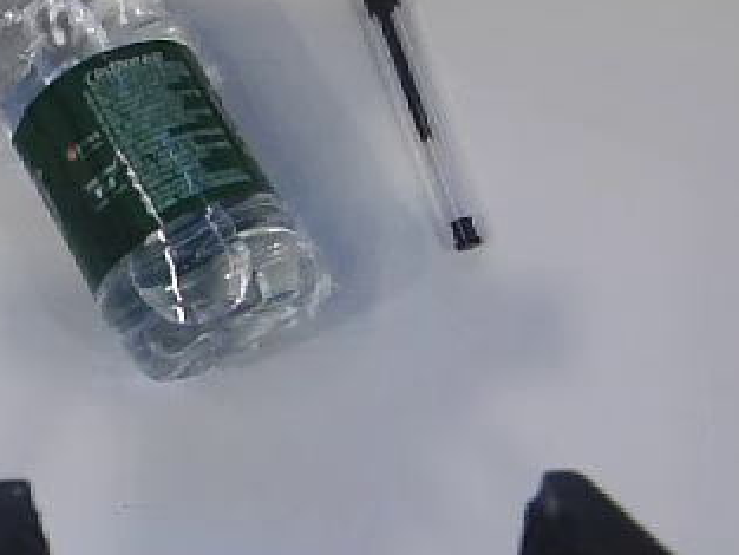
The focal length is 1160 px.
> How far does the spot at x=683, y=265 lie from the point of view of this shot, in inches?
Approx. 14 in.
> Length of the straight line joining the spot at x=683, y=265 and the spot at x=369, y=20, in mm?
Approx. 125 mm.
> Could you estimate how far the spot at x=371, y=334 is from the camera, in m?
Approx. 0.35 m.
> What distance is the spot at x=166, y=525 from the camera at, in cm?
Approx. 34 cm.
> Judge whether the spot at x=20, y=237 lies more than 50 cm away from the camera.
No.
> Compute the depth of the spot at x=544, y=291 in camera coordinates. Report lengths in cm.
Approx. 36 cm.
